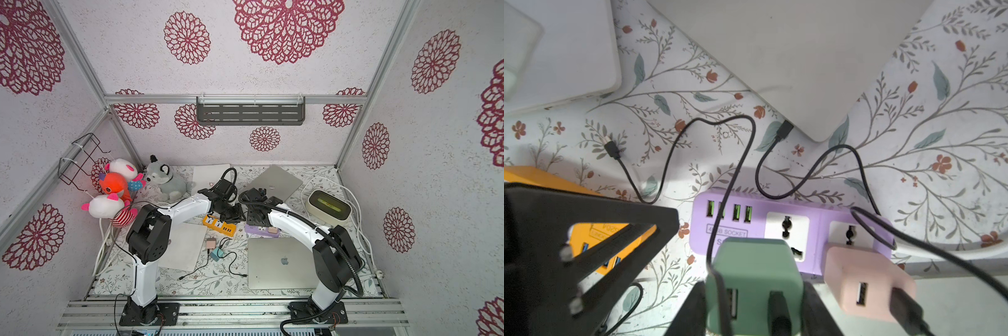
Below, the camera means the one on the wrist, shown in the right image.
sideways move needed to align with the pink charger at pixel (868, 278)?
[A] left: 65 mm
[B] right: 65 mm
[B] right: 65 mm
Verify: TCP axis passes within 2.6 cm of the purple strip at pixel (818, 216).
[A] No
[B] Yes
[A] No
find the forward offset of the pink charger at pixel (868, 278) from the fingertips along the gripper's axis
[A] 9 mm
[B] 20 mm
[B] 20 mm
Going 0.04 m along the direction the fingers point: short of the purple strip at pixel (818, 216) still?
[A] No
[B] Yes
[B] Yes
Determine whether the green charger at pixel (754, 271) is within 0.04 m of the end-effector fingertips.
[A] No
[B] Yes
[B] Yes
